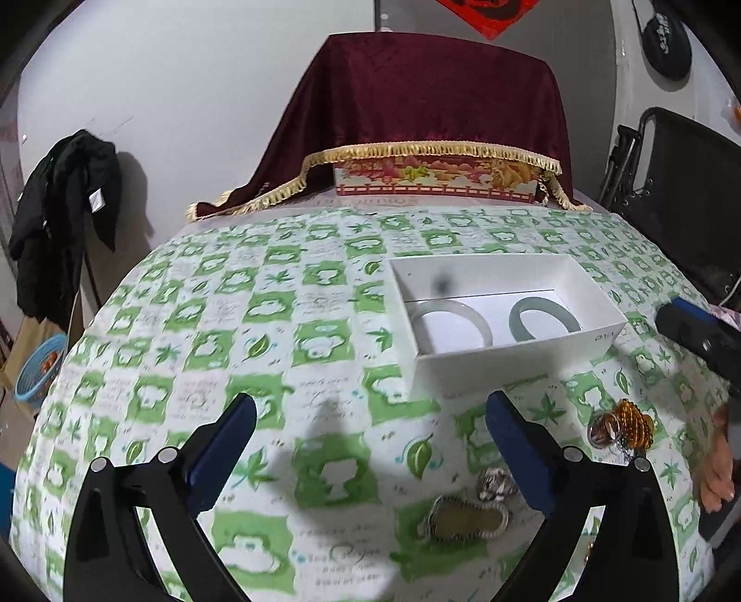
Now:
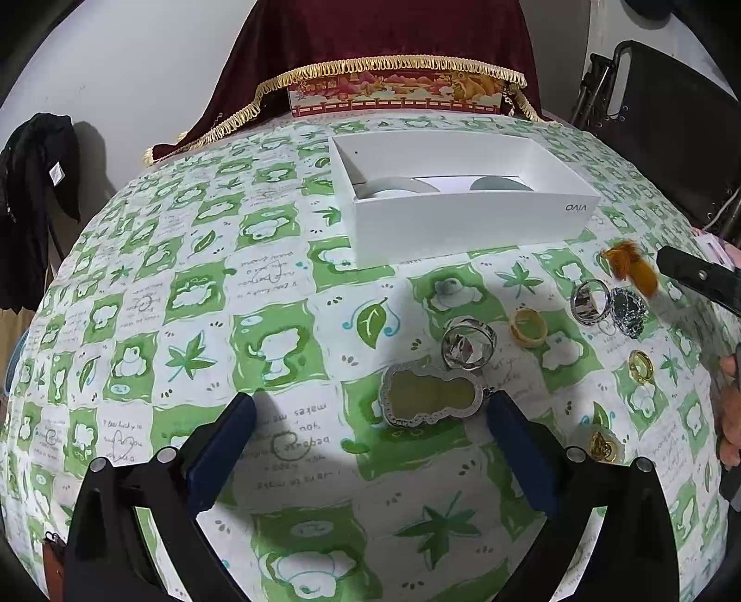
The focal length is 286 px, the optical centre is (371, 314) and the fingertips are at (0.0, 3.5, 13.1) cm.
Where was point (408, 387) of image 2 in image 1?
[447, 514]
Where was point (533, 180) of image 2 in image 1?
[567, 294]
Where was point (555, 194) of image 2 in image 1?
[588, 332]
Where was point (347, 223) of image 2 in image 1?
[399, 352]
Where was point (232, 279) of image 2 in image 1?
[291, 398]
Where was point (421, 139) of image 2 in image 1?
[470, 263]
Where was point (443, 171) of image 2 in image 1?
[487, 291]
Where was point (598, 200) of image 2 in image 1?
[624, 321]
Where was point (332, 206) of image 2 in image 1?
[383, 327]
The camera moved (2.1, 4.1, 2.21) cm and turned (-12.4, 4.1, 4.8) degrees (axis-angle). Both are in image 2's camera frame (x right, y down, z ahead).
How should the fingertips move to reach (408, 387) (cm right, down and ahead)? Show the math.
Same point in image 1: (447, 514)
Lens distortion: too large to triangulate
Depth ≈ 11.4 cm
Right of the camera = (x - centre x) × depth / focal length = (408 - 371) × 11.4 / 286 = 1.5 cm
Down from the camera = (y - centre y) × depth / focal length = (387 - 314) × 11.4 / 286 = 2.9 cm
Offset = (right, down, depth) - fingertips = (1.5, 2.9, 11.4) - (0.0, 3.5, 13.1) = (1.5, -0.6, -1.7) cm
If I closed now, would that point be between the fingertips? yes
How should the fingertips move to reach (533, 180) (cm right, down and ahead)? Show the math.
Same point in image 1: (567, 294)
Lens distortion: too large to triangulate
Depth ≈ 21.3 cm
Right of the camera ≈ 15.2 cm
Down from the camera ≈ -12.5 cm
Offset = (right, down, depth) - fingertips = (15.2, -12.5, 21.3) - (0.0, 3.5, 13.1) = (15.2, -16.0, 8.2) cm
If I closed now, would that point be between the fingertips? no
